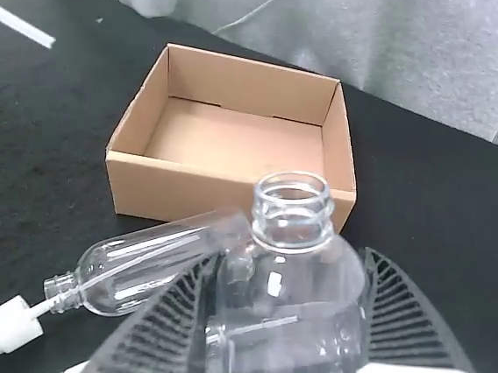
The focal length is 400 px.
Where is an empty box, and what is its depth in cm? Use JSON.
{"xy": [238, 137], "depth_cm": 33.6}
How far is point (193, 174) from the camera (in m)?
0.23
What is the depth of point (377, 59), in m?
0.41
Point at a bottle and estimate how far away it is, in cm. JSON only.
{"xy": [294, 277], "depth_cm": 10.4}
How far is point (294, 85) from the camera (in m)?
0.34
